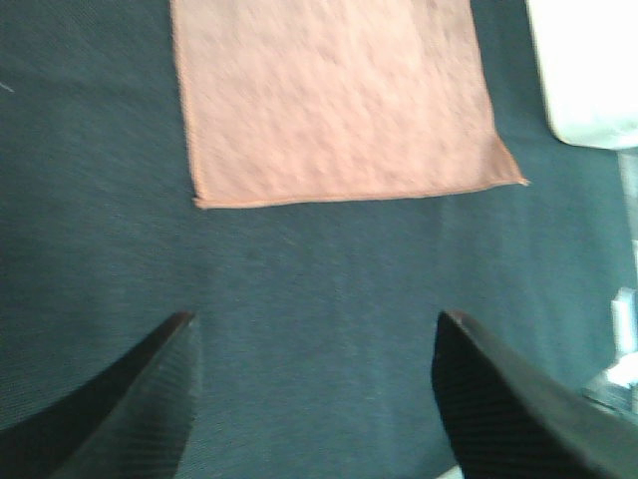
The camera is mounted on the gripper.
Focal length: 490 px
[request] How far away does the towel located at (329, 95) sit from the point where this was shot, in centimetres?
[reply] 36.9 cm
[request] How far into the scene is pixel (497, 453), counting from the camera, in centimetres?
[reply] 8.6 cm
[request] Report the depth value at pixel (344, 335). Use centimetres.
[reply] 33.9 cm
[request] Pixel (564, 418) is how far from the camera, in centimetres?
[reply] 7.4 cm
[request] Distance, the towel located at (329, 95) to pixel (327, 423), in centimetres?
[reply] 23.0 cm
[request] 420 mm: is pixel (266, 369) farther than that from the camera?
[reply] No
